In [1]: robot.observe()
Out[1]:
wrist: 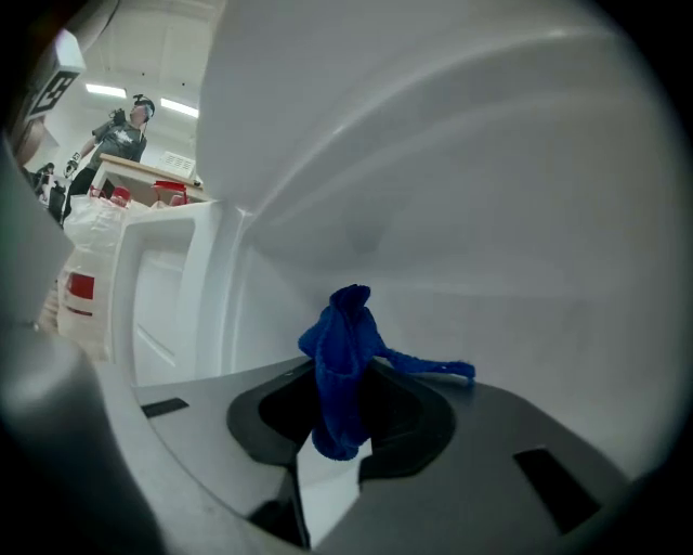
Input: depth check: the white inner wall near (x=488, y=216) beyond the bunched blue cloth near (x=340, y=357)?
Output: Yes
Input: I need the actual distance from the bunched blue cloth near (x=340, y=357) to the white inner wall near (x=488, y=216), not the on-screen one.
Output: Approximately 0.166 m
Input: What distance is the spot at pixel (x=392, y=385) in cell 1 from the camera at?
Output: Approximately 0.068 m
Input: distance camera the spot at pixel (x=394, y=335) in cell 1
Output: Approximately 0.176 m
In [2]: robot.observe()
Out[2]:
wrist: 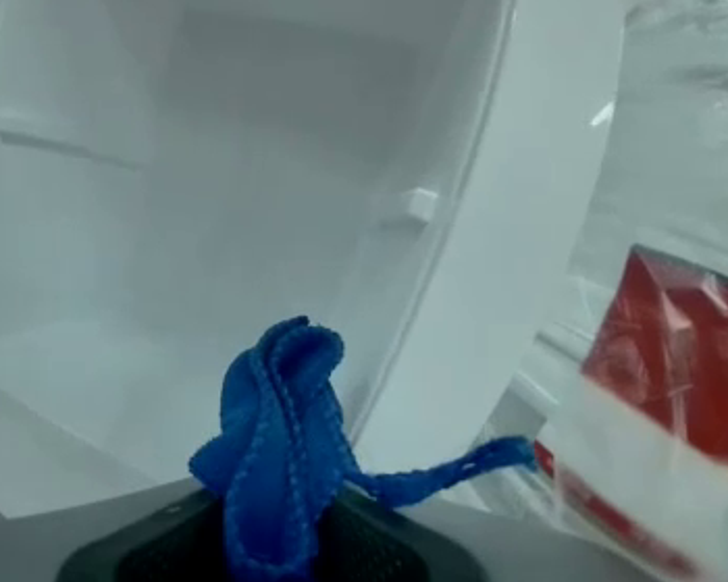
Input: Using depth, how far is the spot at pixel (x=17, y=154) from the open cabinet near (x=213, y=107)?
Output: Approximately 0.230 m
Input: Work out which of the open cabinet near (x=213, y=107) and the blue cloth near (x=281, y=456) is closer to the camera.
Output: The blue cloth
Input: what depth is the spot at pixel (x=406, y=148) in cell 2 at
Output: Approximately 0.241 m
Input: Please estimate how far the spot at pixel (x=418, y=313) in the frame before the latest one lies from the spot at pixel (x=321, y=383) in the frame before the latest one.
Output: Approximately 0.122 m
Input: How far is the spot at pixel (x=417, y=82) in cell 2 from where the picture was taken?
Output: Approximately 0.224 m
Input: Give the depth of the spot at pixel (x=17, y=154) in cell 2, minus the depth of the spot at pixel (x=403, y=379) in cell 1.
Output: 0.121 m
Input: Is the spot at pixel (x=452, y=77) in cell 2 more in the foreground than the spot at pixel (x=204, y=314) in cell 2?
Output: Yes
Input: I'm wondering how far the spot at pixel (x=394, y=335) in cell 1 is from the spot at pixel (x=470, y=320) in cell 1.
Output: Approximately 0.082 m
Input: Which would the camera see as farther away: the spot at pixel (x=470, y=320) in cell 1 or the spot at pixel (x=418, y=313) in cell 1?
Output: The spot at pixel (x=418, y=313) in cell 1
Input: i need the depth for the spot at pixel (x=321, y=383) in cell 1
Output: Approximately 0.077 m
